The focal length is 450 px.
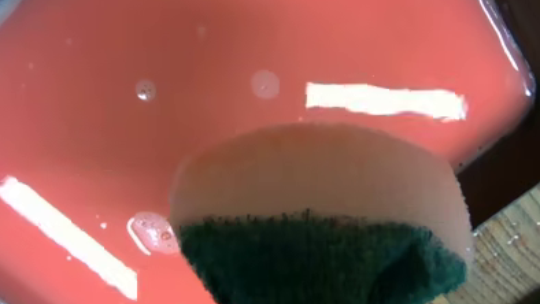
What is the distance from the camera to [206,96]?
0.188m

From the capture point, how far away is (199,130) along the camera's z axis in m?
0.192

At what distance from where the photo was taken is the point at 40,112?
0.187m

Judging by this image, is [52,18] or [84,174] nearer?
[52,18]

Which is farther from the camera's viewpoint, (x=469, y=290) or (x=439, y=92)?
(x=469, y=290)

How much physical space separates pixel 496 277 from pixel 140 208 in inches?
7.40

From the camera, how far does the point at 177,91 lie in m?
0.187

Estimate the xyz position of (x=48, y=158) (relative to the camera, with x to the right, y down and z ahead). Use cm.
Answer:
(-9.3, 0.3, 19.4)

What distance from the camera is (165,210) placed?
20.4 cm

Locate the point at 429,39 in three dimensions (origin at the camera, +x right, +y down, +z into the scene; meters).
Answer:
(0.067, -0.047, 0.183)

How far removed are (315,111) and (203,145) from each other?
5.0 cm

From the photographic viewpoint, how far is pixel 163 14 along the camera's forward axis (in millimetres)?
177

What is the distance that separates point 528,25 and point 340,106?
0.263ft

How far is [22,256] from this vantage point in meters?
0.207

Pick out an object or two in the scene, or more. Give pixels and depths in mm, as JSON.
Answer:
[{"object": "sponge", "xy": [322, 241], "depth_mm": 68}]

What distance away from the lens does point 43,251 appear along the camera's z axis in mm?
207

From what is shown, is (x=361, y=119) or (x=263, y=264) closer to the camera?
(x=263, y=264)

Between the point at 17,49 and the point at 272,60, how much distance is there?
0.098 metres
